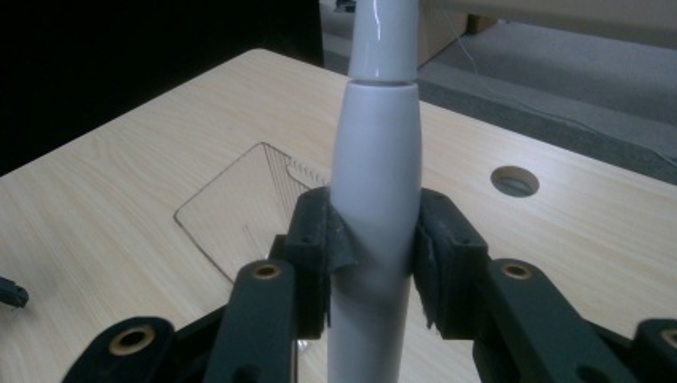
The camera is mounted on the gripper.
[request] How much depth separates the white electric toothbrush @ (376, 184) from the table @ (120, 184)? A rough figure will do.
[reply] I'd say 356 millimeters.
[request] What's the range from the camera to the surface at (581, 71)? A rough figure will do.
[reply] Looks like 1708 millimeters.
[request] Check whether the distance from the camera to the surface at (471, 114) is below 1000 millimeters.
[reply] No.
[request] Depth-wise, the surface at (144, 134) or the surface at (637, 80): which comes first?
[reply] The closer one is the surface at (144, 134).
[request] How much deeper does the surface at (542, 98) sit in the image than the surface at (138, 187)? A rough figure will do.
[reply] It's 1153 millimeters deeper.
